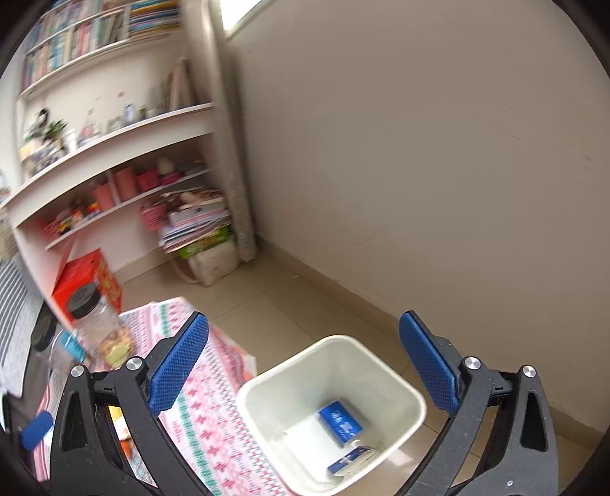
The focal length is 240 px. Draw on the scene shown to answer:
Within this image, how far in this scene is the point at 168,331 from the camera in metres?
0.419

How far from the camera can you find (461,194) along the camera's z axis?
354mm

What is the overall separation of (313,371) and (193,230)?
74.7 centimetres

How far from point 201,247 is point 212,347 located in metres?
0.601

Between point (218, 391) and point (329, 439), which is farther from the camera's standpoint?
point (329, 439)

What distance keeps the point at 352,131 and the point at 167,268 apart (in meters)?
1.146

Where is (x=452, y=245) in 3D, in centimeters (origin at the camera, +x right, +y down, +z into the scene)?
(29.6, -0.7, 40.8)

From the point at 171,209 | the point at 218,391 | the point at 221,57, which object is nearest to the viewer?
the point at 218,391

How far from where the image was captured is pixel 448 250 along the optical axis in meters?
0.417

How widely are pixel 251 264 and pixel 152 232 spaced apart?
0.618m

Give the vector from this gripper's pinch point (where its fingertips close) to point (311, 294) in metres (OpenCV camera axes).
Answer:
(0.021, 0.132, 0.739)

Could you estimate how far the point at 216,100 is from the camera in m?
0.696

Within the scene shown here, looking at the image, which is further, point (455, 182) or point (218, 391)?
point (455, 182)

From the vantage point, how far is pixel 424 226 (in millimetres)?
447

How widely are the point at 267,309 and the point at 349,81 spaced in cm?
75.9

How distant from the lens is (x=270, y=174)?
2.770 ft

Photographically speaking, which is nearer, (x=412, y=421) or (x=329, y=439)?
(x=412, y=421)

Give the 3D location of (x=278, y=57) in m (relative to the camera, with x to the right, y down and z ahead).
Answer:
(-0.082, -0.590, 0.538)

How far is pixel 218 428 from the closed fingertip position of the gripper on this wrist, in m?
0.286

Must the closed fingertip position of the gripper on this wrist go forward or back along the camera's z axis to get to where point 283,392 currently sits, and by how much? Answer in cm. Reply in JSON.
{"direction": "forward", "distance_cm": 23.3}

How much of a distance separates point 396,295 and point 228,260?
0.719 m

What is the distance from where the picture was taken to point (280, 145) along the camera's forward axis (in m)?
0.724

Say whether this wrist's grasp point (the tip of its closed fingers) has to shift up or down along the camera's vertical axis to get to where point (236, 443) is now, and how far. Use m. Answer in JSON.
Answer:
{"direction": "down", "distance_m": 0.232}

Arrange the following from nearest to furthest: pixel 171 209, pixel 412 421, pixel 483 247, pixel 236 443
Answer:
pixel 236 443 → pixel 412 421 → pixel 483 247 → pixel 171 209

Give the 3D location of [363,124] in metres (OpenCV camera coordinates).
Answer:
(0.129, -0.276, 0.459)

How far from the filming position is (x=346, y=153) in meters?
0.534

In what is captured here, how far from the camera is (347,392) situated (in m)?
0.433
